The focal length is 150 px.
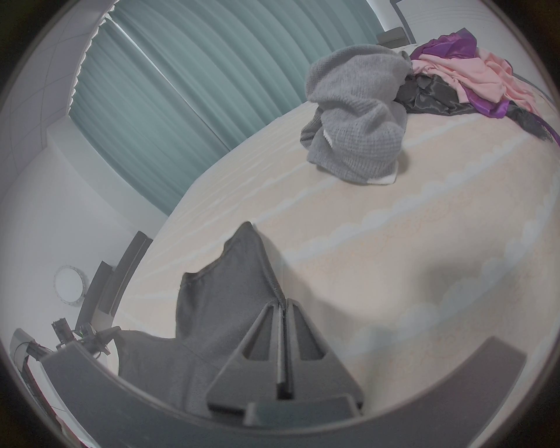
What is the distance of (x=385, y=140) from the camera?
0.310ft

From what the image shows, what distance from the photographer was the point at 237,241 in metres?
0.17

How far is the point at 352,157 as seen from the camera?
12.0 cm

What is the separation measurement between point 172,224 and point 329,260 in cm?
69.9

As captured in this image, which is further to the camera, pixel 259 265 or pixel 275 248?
pixel 275 248

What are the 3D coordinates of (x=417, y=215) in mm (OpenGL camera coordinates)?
(102, 6, -88)

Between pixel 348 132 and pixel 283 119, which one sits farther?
pixel 283 119

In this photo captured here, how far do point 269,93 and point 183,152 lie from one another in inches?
43.48

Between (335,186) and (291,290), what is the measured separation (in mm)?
115

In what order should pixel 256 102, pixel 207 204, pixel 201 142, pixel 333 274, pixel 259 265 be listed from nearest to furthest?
pixel 333 274 < pixel 259 265 < pixel 207 204 < pixel 256 102 < pixel 201 142

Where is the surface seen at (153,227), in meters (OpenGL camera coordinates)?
(-1.937, -0.057, -1.917)

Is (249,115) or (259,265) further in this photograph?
(249,115)

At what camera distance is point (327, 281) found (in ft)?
0.33

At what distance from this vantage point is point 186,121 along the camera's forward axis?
3.772 feet

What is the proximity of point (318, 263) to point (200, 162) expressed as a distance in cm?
181.2

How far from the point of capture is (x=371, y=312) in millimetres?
74

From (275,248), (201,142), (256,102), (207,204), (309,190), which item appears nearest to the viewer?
(275,248)

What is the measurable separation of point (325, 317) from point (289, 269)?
0.05 metres

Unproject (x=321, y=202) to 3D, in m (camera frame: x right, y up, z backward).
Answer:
(0.044, 0.022, -0.154)

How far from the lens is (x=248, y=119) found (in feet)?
3.83

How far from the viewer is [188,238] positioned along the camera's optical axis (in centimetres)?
33.1

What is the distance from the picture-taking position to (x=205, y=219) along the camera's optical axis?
1.102 feet
